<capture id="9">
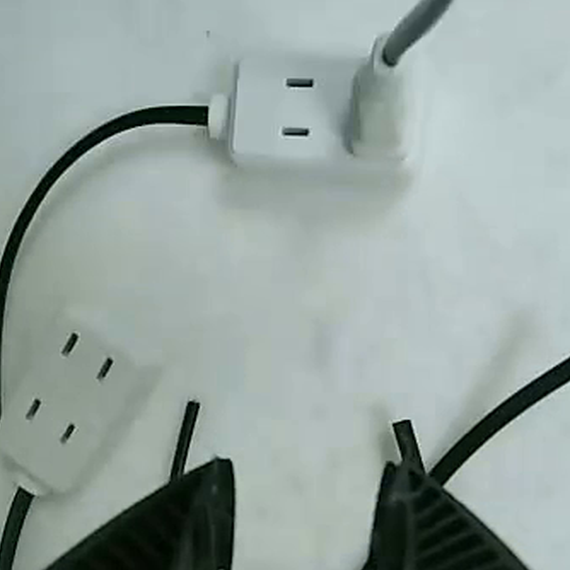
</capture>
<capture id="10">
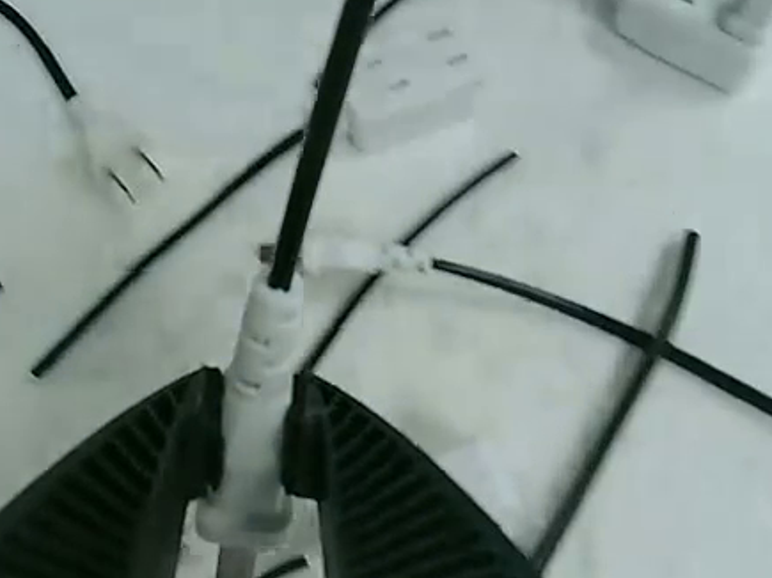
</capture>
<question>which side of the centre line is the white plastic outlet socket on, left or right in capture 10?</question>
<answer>Right.</answer>
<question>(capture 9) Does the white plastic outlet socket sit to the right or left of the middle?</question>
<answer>Left.</answer>
